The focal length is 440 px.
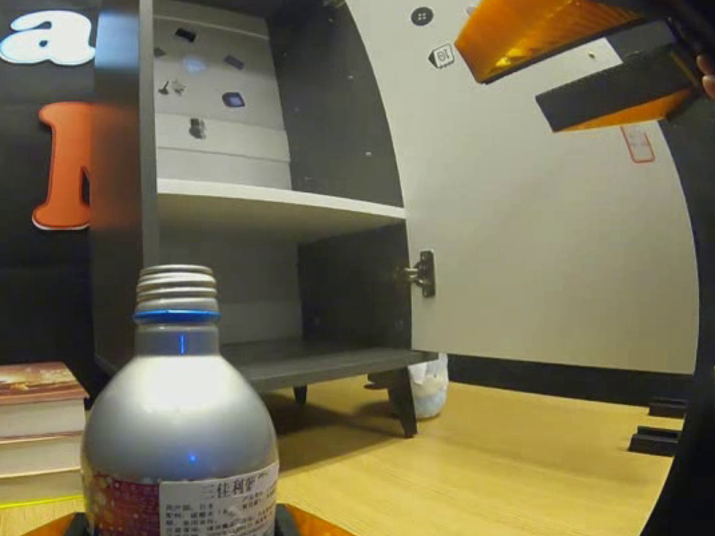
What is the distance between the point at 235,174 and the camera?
70.9 cm

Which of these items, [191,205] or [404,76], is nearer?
[191,205]

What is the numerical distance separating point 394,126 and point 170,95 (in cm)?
39.8

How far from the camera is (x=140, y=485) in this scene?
0.279ft

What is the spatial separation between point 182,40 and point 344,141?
403mm

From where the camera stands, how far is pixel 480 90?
473 millimetres

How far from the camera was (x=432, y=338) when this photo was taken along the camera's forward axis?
0.526 metres

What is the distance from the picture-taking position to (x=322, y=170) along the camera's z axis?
723 mm

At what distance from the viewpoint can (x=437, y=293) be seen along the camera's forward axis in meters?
0.528

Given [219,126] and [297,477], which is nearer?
[297,477]

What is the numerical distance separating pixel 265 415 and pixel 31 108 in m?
0.842

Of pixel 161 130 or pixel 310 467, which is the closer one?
pixel 310 467

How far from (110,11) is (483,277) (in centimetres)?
70.0

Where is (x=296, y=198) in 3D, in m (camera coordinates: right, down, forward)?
(-0.060, -0.081, 0.438)

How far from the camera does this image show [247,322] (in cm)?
66.6

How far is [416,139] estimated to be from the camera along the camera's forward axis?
55.6 cm

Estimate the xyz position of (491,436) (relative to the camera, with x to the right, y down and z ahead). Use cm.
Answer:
(21.5, 25.3, 56.3)

